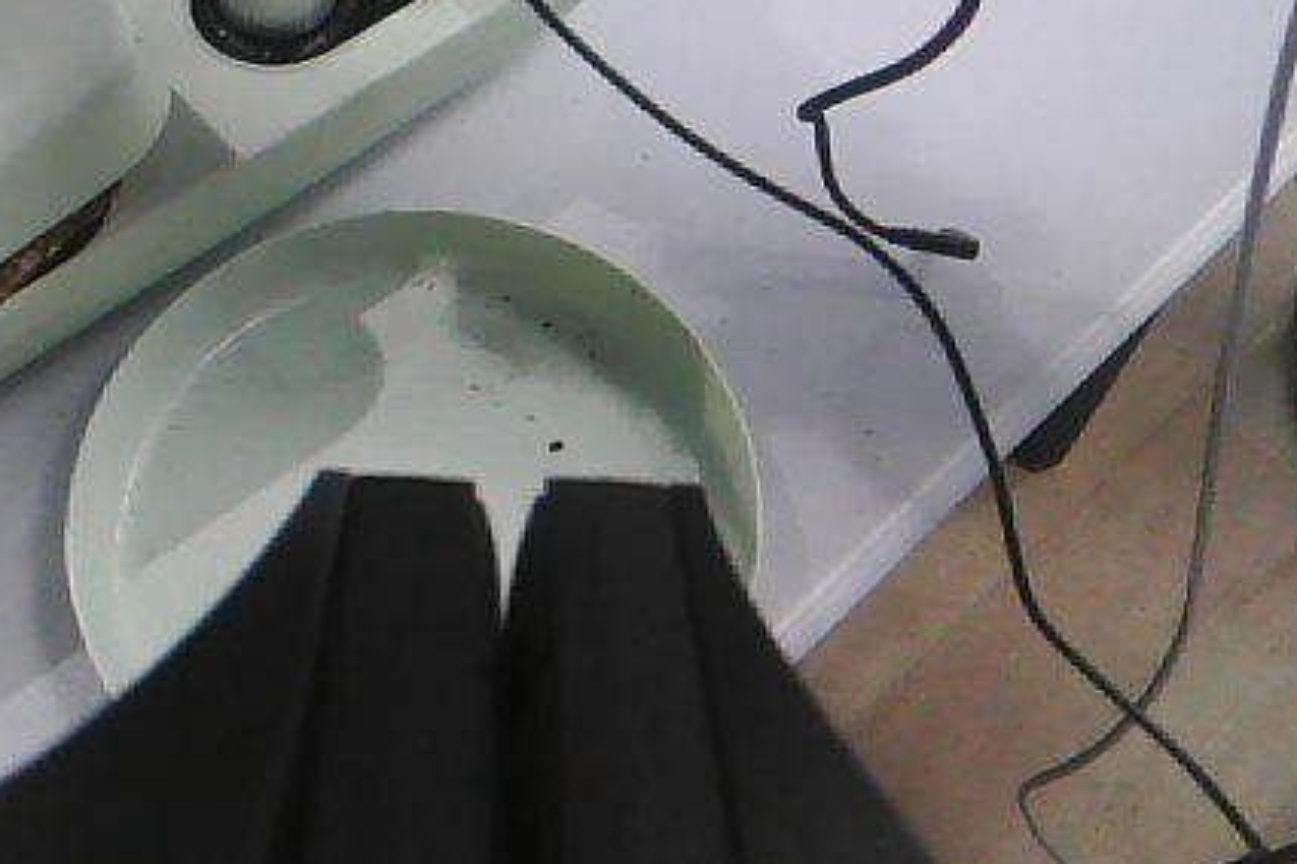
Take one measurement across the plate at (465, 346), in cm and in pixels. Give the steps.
Real size ≈ 18.1 cm
Edges: (73, 484), (716, 368)
Size in pixels = √((716 − 73)² + (484 − 368)²) = 653 px
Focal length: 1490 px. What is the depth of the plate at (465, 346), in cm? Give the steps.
Distance = focal length × real size / size in pixels = 1490 × 18.1 / 653 = 41.3 cm
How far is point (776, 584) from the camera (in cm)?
41.6
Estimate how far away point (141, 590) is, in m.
0.40
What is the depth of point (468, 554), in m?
0.10
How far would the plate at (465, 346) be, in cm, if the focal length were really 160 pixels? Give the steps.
Distance = focal length × real size / size in pixels = 160 × 18.1 / 653 = 4.4 cm
